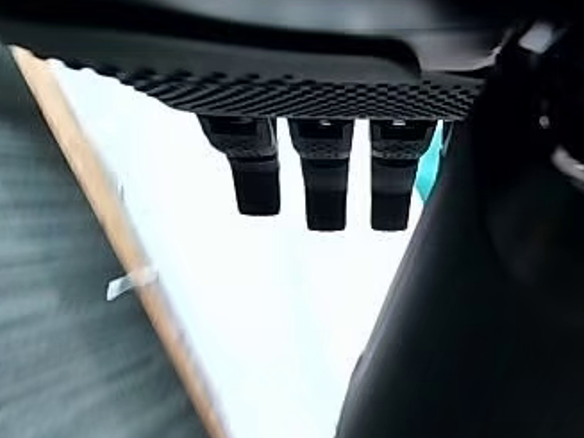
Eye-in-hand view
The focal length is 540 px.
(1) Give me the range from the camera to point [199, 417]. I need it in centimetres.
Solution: 103.9 centimetres.
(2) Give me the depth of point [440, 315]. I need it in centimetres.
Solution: 6.0 centimetres.
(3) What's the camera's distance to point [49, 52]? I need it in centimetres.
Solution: 6.7 centimetres.
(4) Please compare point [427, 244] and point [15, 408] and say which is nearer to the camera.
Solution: Point [427, 244].
